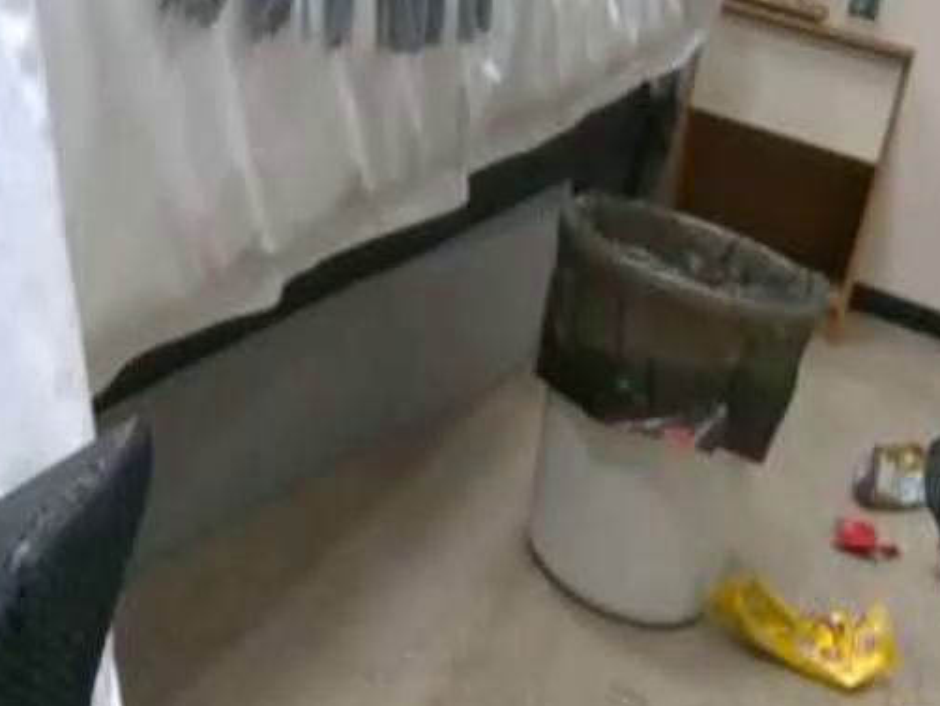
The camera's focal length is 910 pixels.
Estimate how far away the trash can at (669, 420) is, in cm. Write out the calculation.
Real span ≈ 19.9 cm
Endpoints: (547, 384), (768, 450)
Apparent span = sqrt((768 - 547)^2 + (450 - 384)^2) = 231 px
Distance from the camera = focal length * real span / apparent span = 910 * 19.9 / 231 = 78.4 cm
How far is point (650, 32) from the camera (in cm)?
141.4
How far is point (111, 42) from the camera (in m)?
0.417
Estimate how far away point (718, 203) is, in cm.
199.1
